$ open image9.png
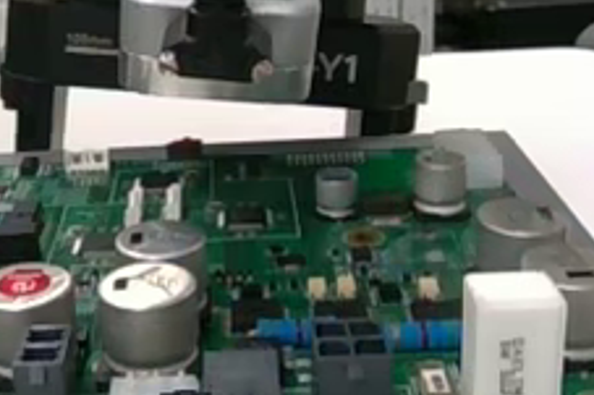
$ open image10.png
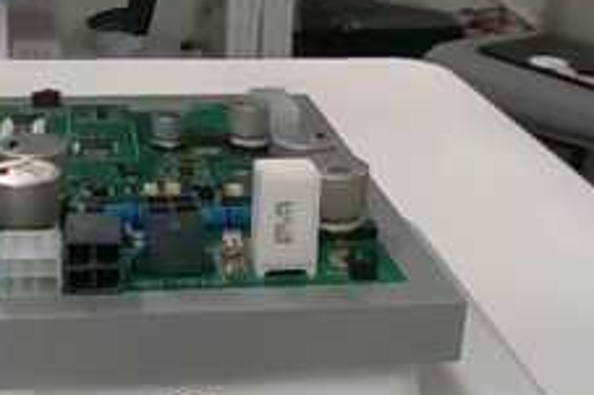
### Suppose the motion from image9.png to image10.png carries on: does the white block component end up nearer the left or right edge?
left

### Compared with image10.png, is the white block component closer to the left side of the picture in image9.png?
no

